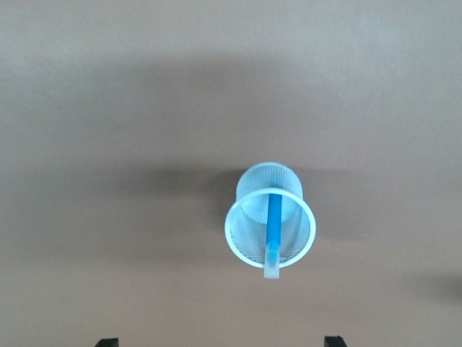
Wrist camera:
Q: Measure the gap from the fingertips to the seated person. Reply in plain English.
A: I don't see any seated person in this image.
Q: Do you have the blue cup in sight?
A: Yes
